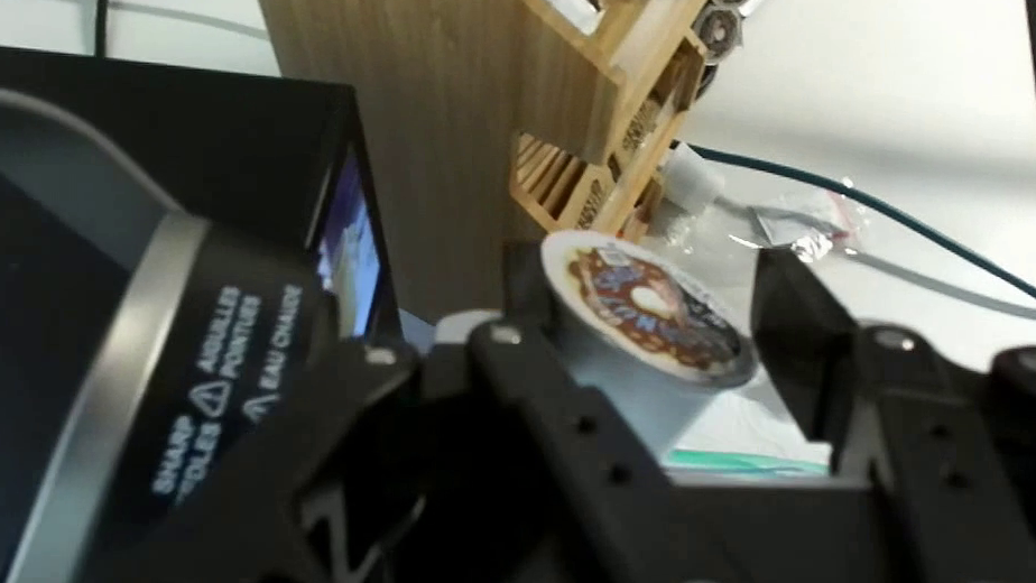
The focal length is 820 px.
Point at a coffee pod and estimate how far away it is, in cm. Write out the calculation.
Location: (651, 345)
Endpoints: (545, 239), (709, 403)
Size in pixels = √((709 - 545)² + (403 - 239)²) = 232 px
Actual size ≈ 4.5 cm
Depth = focal length × actual size / size in pixels = 820 × 4.5 / 232 = 15.9 cm
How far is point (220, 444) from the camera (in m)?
0.14
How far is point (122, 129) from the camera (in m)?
0.27
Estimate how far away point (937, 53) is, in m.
0.75
